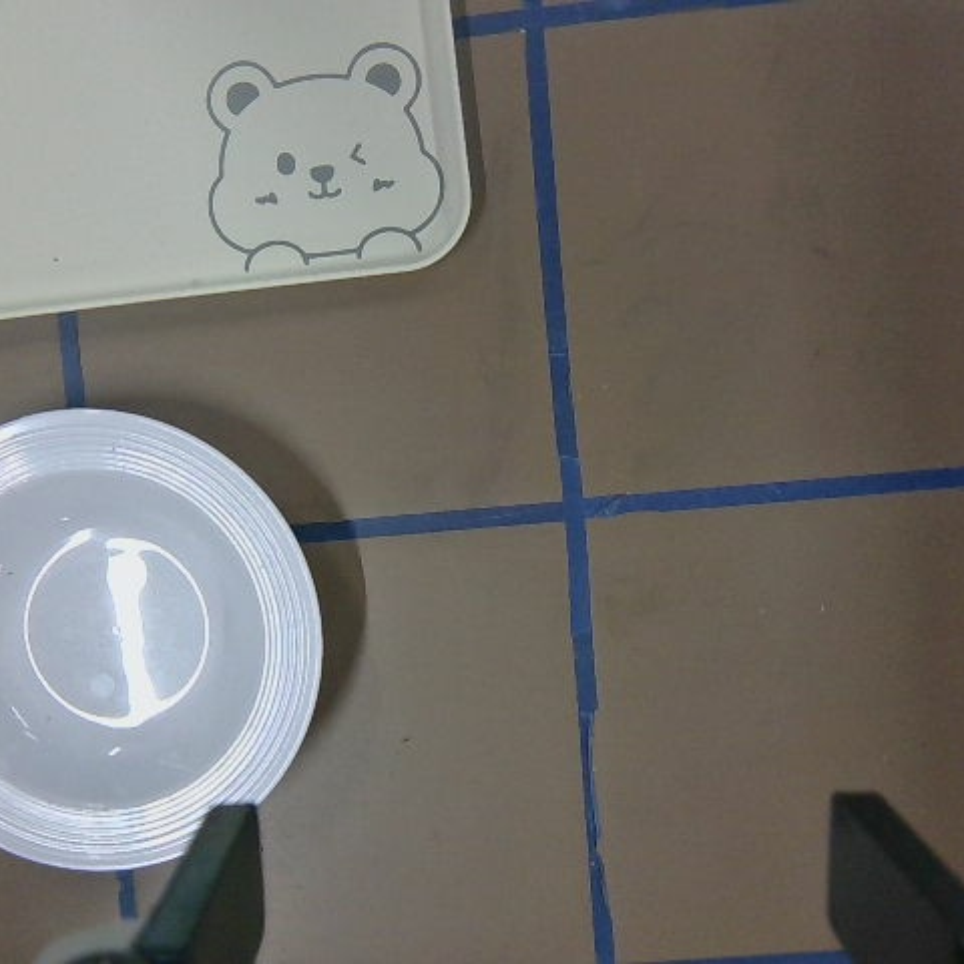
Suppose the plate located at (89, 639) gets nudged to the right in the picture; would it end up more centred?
Yes
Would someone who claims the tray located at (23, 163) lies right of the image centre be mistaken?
Yes
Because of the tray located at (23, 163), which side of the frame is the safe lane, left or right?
Right
